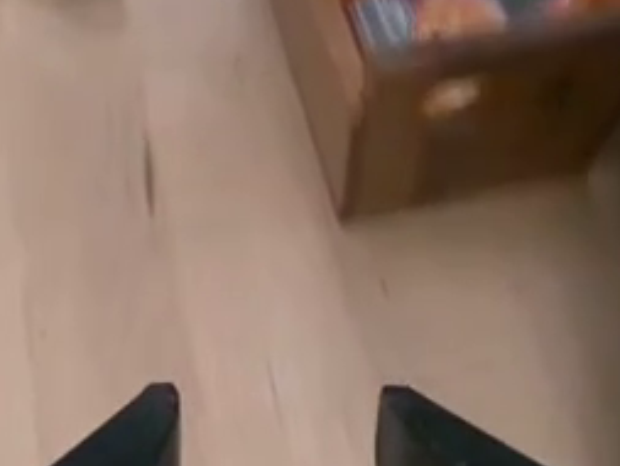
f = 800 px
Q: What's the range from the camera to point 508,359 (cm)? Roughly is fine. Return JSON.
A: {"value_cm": 23}
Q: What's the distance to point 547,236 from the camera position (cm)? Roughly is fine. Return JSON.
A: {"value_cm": 25}
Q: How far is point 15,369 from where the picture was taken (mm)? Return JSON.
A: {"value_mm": 220}
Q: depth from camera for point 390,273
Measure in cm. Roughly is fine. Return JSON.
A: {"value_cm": 24}
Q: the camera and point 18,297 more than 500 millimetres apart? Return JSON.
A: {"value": false}
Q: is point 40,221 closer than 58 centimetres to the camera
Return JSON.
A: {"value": true}
